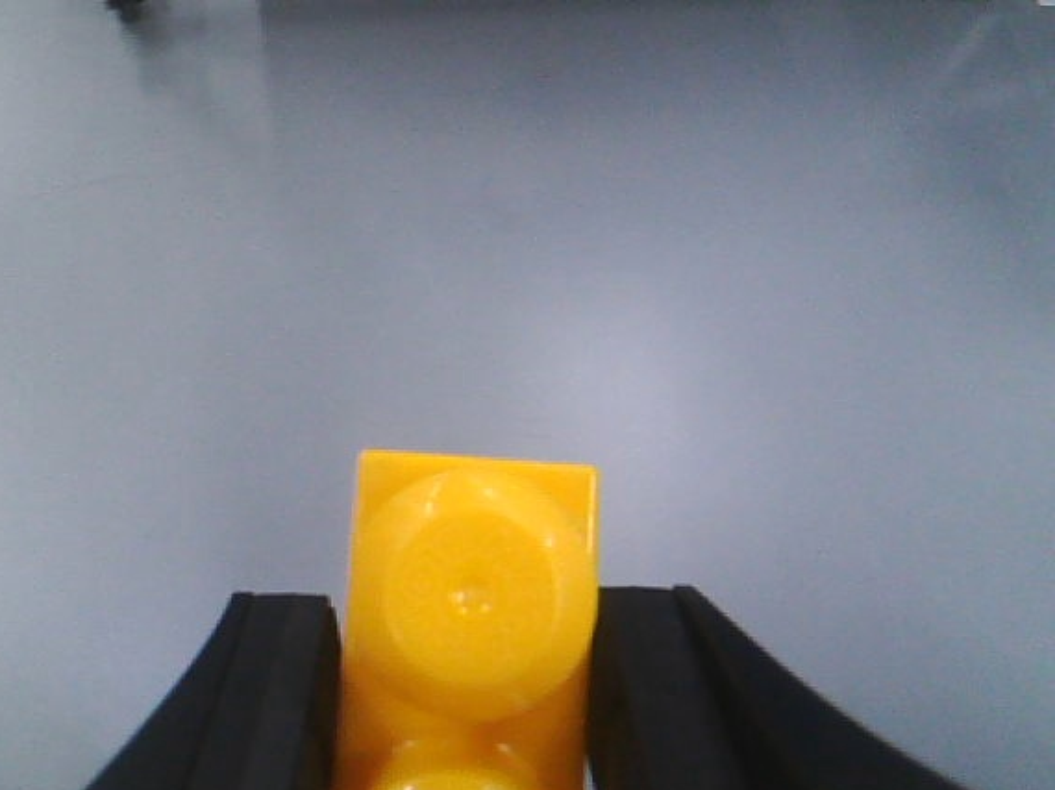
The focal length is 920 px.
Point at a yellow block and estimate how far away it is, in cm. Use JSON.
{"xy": [472, 596], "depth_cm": 10.1}
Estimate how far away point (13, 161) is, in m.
1.28
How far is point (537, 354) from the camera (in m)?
1.26
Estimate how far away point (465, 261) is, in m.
1.31
